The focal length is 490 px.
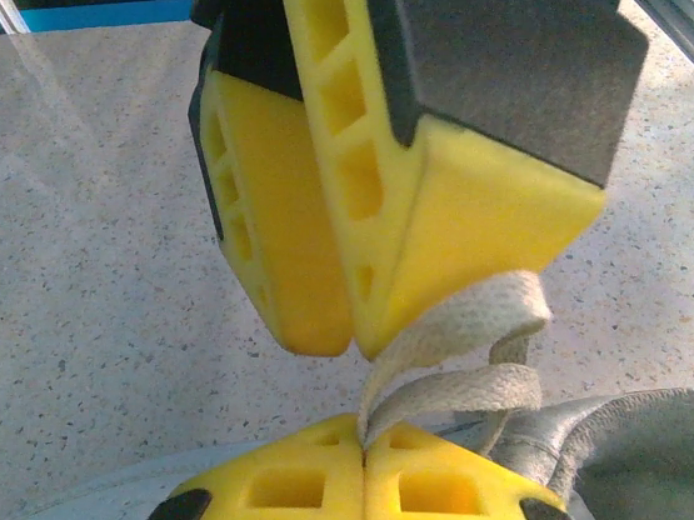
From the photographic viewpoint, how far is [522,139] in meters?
0.06

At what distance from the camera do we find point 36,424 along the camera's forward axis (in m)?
0.22

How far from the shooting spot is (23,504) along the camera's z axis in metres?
0.20

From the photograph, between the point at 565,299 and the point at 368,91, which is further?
the point at 565,299

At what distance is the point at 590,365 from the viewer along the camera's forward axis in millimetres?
220

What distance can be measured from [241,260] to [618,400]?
0.10 meters

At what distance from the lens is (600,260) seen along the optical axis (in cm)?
25.9

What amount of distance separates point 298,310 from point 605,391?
17.2 cm

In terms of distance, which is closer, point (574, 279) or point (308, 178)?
point (308, 178)

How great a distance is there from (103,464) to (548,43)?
0.23 metres

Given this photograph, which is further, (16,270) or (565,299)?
(16,270)

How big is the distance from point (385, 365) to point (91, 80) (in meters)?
0.47

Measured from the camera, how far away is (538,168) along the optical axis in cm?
6.1

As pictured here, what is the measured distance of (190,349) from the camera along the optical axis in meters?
0.24

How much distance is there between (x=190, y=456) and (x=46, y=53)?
0.47 m

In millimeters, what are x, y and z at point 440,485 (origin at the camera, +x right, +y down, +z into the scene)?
(14, 33, 71)

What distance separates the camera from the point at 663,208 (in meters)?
0.28

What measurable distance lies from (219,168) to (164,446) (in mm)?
151

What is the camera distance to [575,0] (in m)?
0.07

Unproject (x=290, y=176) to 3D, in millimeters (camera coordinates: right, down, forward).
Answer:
(-12, -18, 107)

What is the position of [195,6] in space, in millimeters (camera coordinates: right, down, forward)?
(-34, -57, 111)

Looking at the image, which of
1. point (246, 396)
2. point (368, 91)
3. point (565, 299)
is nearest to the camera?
point (368, 91)

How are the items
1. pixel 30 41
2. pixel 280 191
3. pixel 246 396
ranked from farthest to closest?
1. pixel 30 41
2. pixel 246 396
3. pixel 280 191
